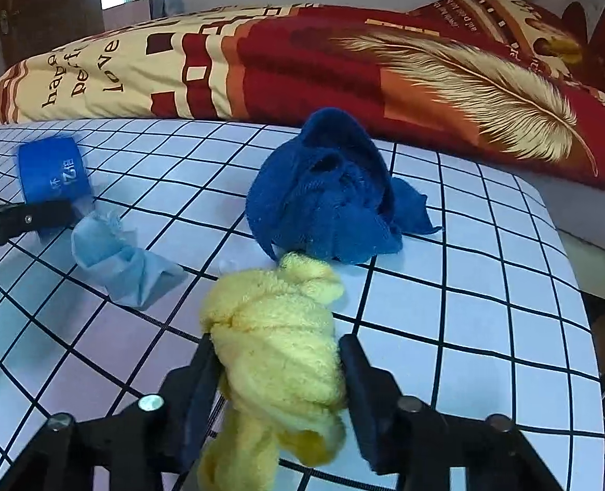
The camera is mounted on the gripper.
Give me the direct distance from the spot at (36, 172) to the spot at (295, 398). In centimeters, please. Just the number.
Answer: 20.8
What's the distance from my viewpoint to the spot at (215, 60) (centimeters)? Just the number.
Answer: 33.2
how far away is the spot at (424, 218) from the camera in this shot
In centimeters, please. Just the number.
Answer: 20.0
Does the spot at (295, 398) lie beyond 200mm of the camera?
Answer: no
